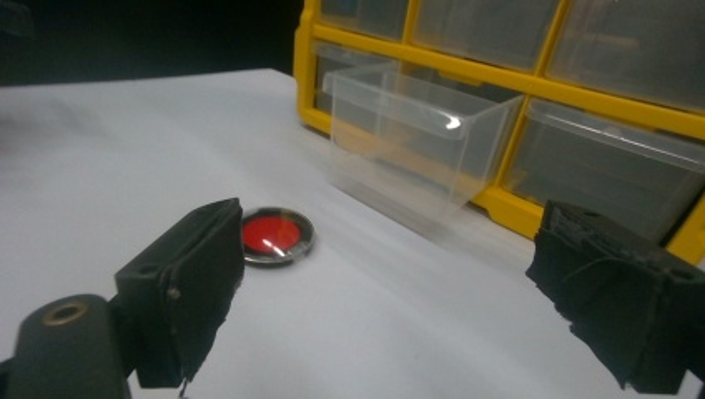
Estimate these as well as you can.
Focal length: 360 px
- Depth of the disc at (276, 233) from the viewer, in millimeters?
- Roughly 252 millimeters from the viewpoint.
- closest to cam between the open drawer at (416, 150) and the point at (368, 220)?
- The nearer one is the open drawer at (416, 150).
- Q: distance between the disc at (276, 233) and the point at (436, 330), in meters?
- Roughly 0.122 meters.
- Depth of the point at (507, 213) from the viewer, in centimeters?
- 30.2 centimeters, roughly.
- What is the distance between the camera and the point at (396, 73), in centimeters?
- I'd estimate 31.4 centimeters.
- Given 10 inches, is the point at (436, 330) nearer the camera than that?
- Yes
